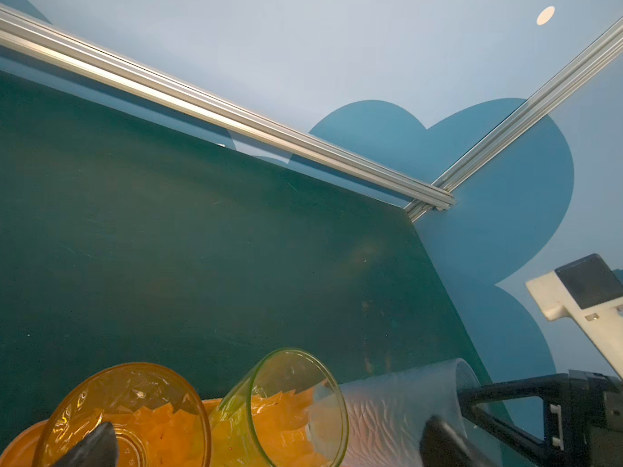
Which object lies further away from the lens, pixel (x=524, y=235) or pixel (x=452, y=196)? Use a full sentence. Ranking pixel (x=524, y=235) and pixel (x=452, y=196) by depth, the farther comes out as pixel (x=452, y=196).
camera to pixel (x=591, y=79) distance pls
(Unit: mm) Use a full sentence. The z-distance from the camera to pixel (x=591, y=79) is 665 mm.
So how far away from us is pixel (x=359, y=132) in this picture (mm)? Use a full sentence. Along the camera's viewing axis, pixel (x=359, y=132) is 650 mm out.
